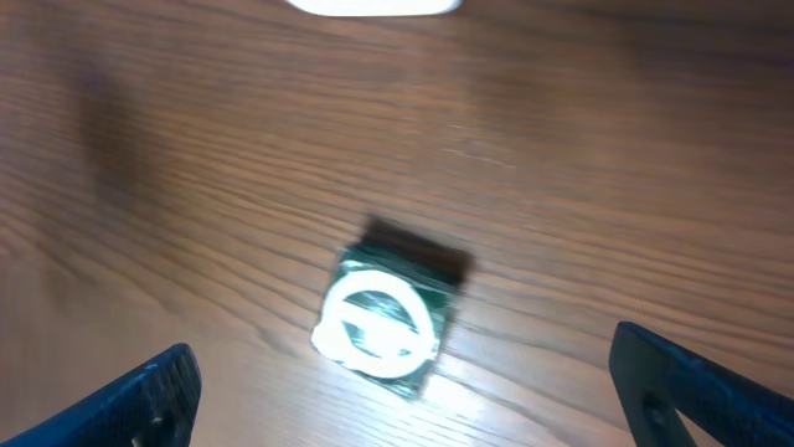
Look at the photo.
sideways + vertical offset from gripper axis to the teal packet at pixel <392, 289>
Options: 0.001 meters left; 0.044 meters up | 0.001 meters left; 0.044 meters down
0.001 meters left; 0.044 meters down
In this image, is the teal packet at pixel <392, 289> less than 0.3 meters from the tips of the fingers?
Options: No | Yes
Yes
